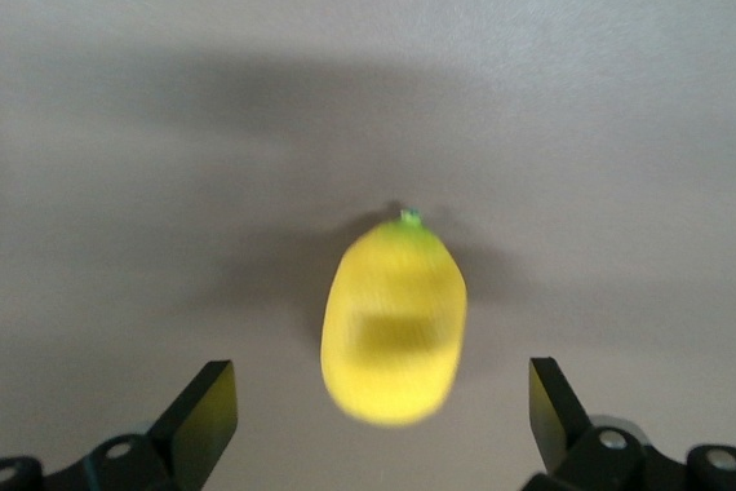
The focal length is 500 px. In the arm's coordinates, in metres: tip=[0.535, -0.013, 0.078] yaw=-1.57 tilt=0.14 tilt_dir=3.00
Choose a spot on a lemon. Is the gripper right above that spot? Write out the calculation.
Lemon: pixel (394, 323)
Where the gripper would land: (387, 330)
Error right in the picture ≈ 0.002 m
Error up in the picture ≈ 0.003 m
Picture right, in the arm's axes = (cos(yaw), sin(yaw)) = (cos(-1.57), sin(-1.57)) = (0.001, -1.000)
Picture up, in the arm's axes = (-sin(yaw), cos(yaw)) = (1.000, 0.001)
Move = error right * picture right + error up * picture up = 0.002 * (0.001, -1.000) + 0.003 * (1.000, 0.001) = (0.003, -0.002) m
Target = tip + move = (0.535, -0.013) + (0.003, -0.002) = (0.538, -0.015) m
Distance to move = sqrt(0.003^2 + (-0.002)^2) = 0.004 m
Lined up (within 0.02 m)? 0.004 < 0.02, so yes
